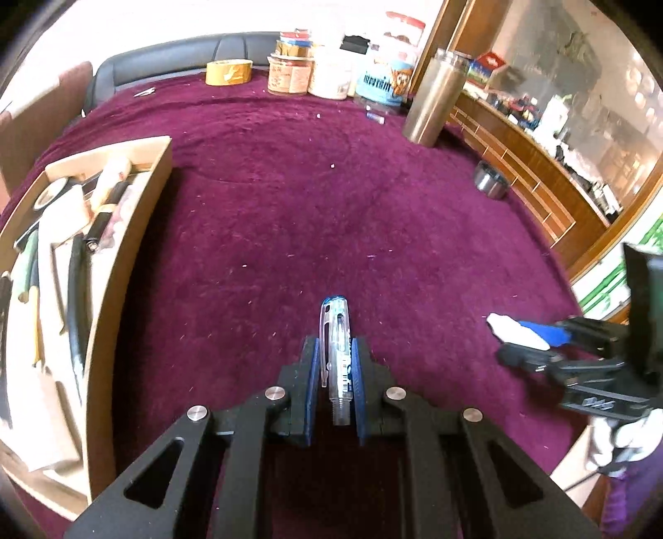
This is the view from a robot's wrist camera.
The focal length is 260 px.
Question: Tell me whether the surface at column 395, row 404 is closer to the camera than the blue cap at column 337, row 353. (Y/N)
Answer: Y

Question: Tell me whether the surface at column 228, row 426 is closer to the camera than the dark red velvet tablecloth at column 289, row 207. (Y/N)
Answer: Y

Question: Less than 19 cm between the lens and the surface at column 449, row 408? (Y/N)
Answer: Y

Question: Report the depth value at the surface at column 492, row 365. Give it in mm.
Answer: 163 mm

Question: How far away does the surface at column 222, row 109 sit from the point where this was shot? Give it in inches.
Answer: 11.7 in

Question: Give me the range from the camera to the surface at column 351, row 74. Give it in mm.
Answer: 364 mm

